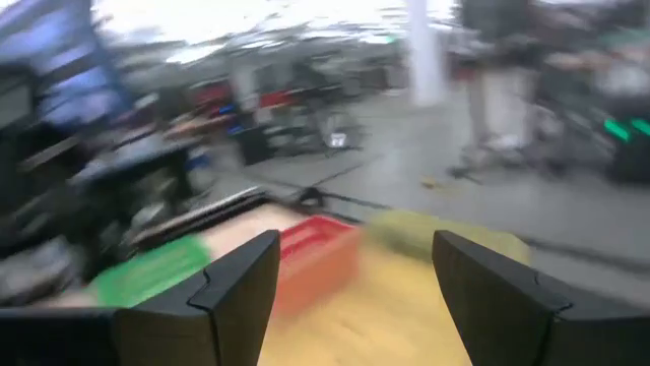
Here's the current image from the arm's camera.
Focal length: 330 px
**Question:** how far forward must the claw go to be level with the red basket at (310, 284)
Give it in cm. Round it. Just the number.
**Answer:** 23

**Question:** Looking at the image, how far left or right of the fingertips is the red basket at (310, 284) in cm? Round it.
**Answer:** left 3

**Question:** In this wrist-cam shot, should you move up or down to point straight at the red basket at (310, 284)?
**Answer:** down

